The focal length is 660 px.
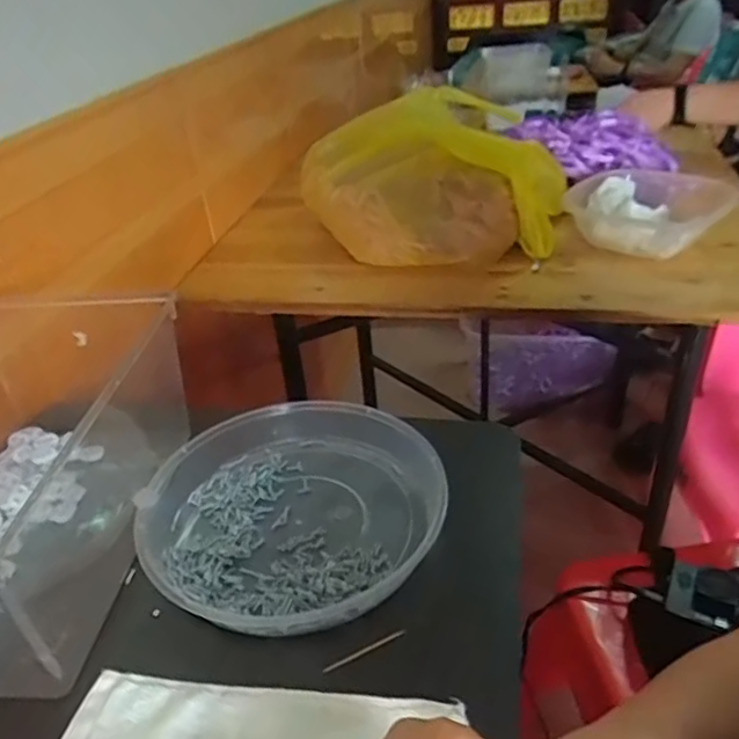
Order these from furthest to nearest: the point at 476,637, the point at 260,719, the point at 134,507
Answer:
the point at 134,507 → the point at 476,637 → the point at 260,719

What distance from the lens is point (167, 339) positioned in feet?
1.98

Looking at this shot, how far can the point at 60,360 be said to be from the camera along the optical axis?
0.68 meters

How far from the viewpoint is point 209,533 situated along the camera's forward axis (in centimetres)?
52.4

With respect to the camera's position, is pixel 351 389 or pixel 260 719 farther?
pixel 351 389

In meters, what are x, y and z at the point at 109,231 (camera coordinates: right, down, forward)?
(-0.542, -0.289, 1.375)

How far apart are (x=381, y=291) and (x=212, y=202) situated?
107.9 cm

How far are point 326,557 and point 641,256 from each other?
0.69m

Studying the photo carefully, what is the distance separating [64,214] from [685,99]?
4.075 ft

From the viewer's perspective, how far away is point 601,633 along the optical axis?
0.76m

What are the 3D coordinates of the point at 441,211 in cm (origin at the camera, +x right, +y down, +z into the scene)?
(10.9, -23.8, 99.4)

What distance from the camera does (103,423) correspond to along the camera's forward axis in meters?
0.62

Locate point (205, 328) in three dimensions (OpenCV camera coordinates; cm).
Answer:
(-30.7, -7.7, 123.3)

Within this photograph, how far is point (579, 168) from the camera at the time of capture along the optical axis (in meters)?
1.12

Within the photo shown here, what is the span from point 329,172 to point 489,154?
10.22 inches

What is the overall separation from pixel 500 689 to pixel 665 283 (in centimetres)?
62.2

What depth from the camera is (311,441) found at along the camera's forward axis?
0.62 meters

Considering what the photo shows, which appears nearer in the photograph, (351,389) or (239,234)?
(239,234)

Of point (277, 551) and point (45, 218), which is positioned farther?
point (45, 218)

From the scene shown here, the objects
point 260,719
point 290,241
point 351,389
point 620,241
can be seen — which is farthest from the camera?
point 351,389

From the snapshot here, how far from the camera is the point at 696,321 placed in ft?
2.74

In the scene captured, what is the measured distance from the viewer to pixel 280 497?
1.840 ft

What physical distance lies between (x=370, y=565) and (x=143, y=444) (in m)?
0.27
